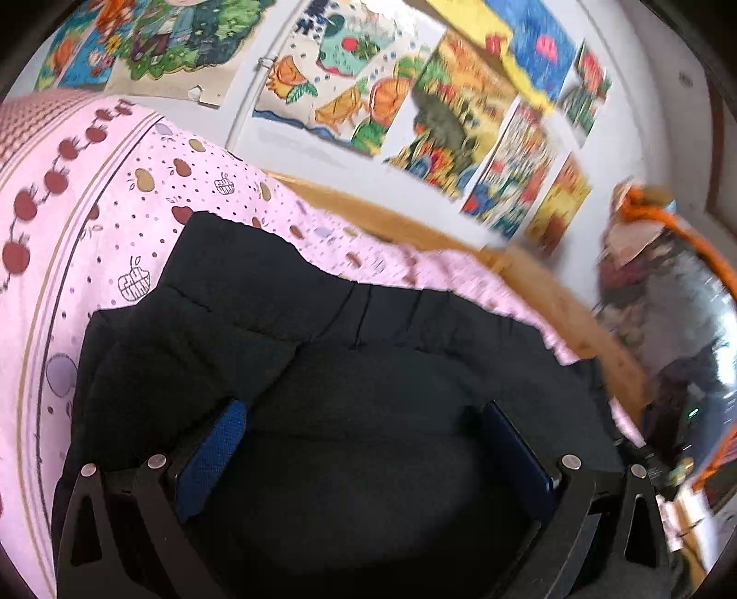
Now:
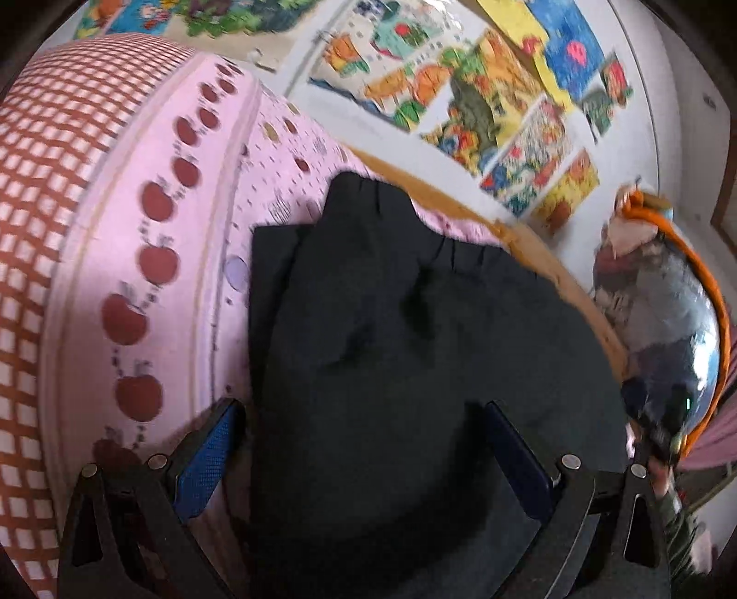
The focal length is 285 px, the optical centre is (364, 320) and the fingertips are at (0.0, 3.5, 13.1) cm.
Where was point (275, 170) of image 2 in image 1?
[137, 230]
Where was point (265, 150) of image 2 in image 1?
[127, 206]
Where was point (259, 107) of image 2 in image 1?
[136, 151]
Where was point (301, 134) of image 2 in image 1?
[197, 175]
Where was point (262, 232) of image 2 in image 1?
[97, 318]
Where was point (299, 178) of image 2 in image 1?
[173, 234]
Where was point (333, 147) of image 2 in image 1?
[250, 184]
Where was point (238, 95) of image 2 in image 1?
[107, 142]
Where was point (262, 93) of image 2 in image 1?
[151, 133]
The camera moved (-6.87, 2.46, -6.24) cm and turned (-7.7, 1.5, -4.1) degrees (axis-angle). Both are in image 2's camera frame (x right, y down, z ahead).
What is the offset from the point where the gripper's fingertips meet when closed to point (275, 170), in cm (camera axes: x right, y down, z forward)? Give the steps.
In image 1: (137, 230)
Lens distortion: too large to triangulate
Estimated depth ≈ 16.7 cm
Right of the camera ≈ -6.0 cm
Down from the camera ≈ -10.1 cm
Offset = (right, down, depth) − fingertips = (-6.0, -10.1, 16.7) − (0.0, 3.5, 13.1) = (-6.0, -13.6, 3.6) cm
Between the fingers? no
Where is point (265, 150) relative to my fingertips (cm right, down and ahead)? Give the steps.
In image 1: (127, 206)
Lens distortion: too large to triangulate
Estimated depth ≈ 16.2 cm
Right of the camera ≈ -6.8 cm
Down from the camera ≈ -11.7 cm
Offset = (right, down, depth) − fingertips = (-6.8, -11.7, 16.2) − (0.0, 3.5, 13.1) = (-6.8, -15.2, 3.1) cm
Between the fingers? no
